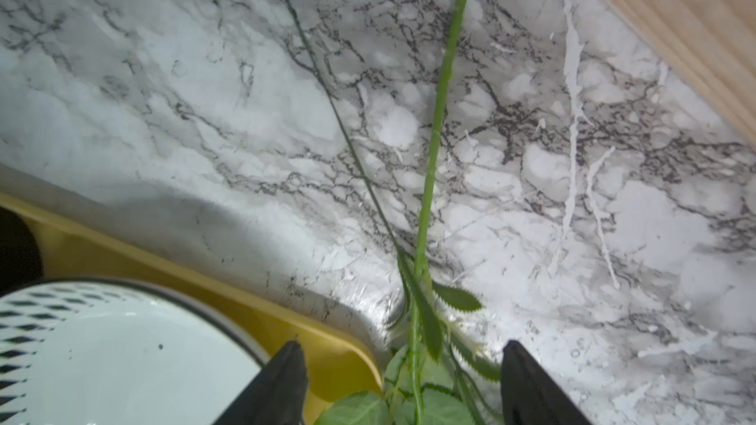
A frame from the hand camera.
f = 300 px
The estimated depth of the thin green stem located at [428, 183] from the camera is 166 millimetres.
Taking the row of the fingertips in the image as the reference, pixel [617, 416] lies below it.
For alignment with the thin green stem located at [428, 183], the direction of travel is right.
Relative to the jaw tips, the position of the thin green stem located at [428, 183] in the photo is higher.
